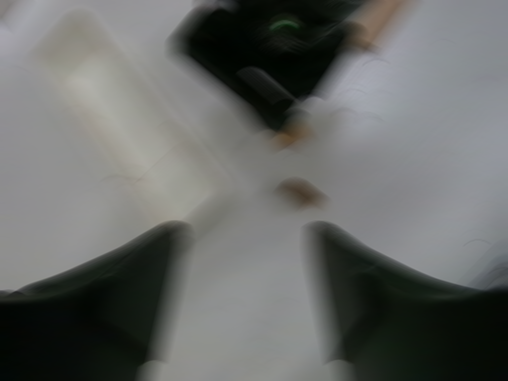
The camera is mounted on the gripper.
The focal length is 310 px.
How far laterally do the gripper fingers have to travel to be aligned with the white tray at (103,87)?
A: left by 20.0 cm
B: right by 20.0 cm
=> A: left by 20.0 cm
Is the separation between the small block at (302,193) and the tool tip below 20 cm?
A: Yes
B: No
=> A: Yes
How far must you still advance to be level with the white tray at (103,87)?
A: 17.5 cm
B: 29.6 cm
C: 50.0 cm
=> B: 29.6 cm
